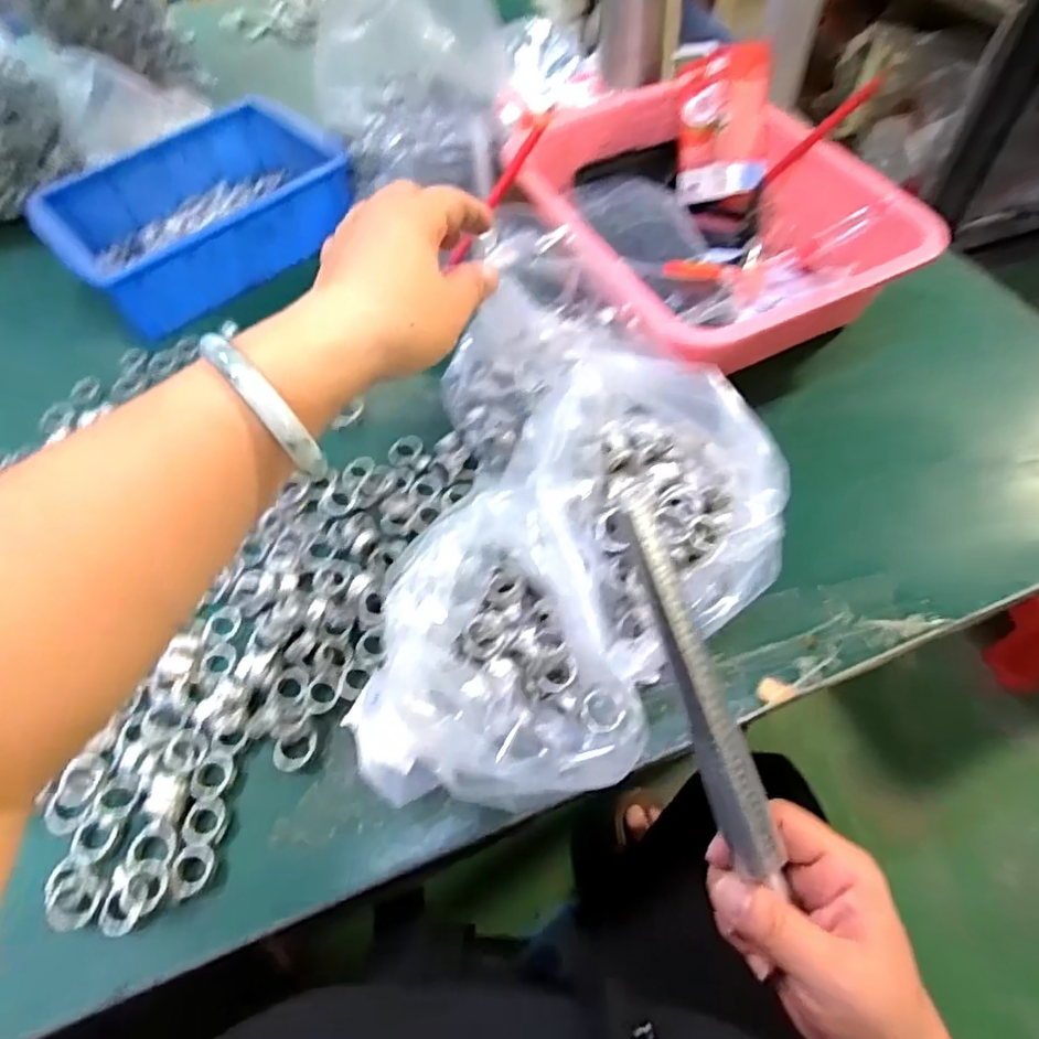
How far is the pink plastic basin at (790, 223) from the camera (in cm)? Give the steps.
Opposite edges: (553, 116), (857, 317)
Actual size ~ 28.7 cm
Size in pixels = sqrt((857 - 553)**2 + (317 - 116)**2) = 364 px
Focal length ~ 650 px
Depth = focal length * actual size / size in pixels = 650 * 28.7 / 364 = 51.2 cm
